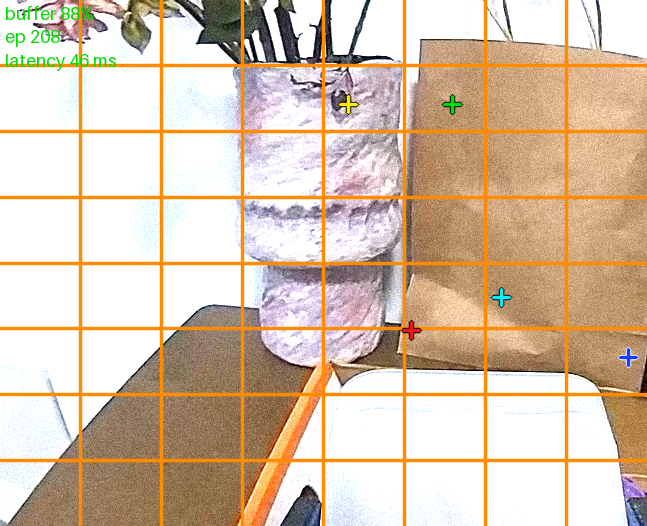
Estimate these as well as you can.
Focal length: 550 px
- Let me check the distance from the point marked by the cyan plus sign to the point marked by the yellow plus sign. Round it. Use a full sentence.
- The estimated distance from the point marked by the yellow plus sign to the point marked by the cyan plus sign is 19 centimetres.
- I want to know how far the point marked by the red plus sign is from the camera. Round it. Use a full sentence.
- From the viewpoint of this photo, the point marked by the red plus sign is 45 centimetres away.
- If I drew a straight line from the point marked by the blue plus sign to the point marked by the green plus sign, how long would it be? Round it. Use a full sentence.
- The distance separating the point marked by the blue plus sign and the point marked by the green plus sign is roughly 24 centimetres.
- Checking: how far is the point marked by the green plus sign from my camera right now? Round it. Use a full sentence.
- The camera sees the point marked by the green plus sign at a depth of 40 centimetres.
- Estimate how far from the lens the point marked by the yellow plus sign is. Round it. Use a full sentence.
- The z-distance from the camera to the point marked by the yellow plus sign is 36 centimetres.
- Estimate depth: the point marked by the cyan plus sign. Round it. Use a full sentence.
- The distance between the camera and the point marked by the cyan plus sign comes out to 41 centimetres.
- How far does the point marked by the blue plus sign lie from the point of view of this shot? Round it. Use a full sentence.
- The photo places the point marked by the blue plus sign at a depth of 38 centimetres.
